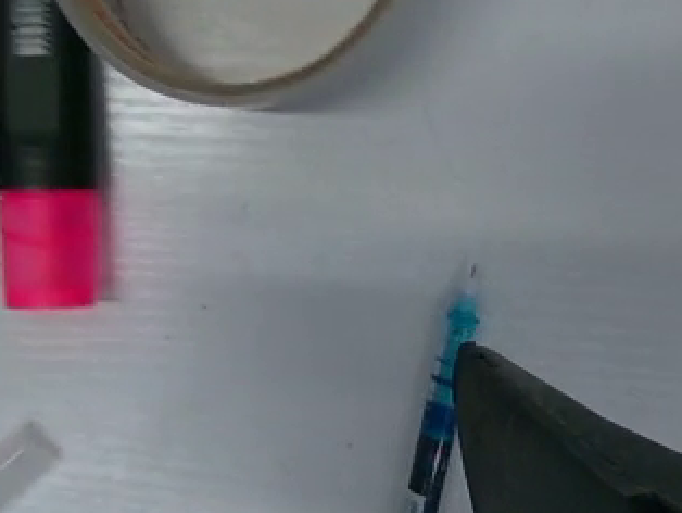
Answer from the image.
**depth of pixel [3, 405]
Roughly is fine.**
~24 cm

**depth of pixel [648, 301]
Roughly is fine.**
~24 cm

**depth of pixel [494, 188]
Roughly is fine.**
~23 cm

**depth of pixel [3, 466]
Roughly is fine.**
~24 cm

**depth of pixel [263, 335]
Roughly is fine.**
~24 cm

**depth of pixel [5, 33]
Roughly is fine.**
~21 cm

